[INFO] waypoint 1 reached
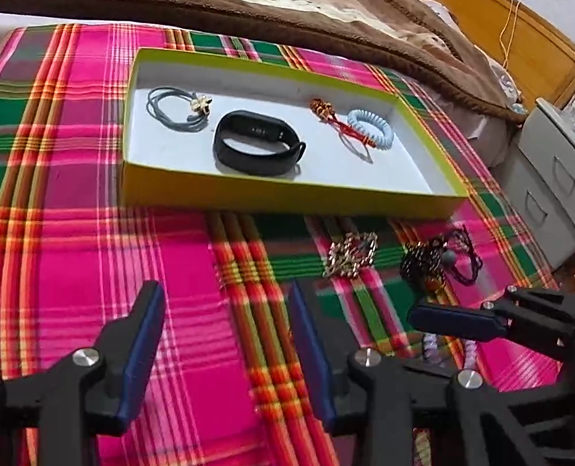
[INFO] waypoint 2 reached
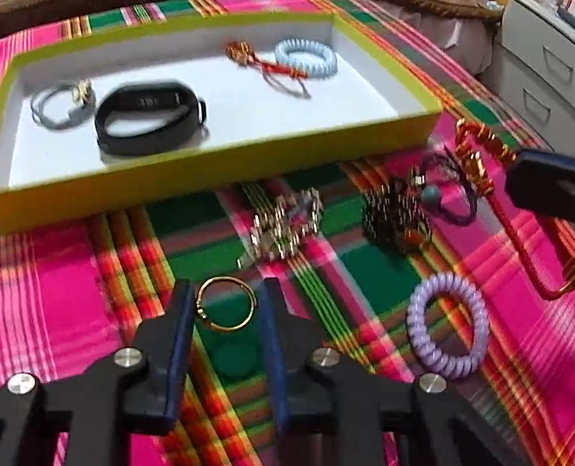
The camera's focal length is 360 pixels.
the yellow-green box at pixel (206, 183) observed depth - 17 cm
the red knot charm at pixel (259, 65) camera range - 25 cm
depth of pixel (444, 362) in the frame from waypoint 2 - 15 cm
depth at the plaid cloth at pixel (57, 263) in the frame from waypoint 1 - 15 cm
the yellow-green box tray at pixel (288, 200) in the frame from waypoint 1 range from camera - 22 cm
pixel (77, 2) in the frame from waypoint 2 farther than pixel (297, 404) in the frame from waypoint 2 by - 28 cm
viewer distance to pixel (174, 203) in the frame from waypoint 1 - 20 cm
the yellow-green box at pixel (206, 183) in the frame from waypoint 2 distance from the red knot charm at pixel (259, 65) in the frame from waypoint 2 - 13 cm
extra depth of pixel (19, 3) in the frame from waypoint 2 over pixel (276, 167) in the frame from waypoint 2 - 12 cm
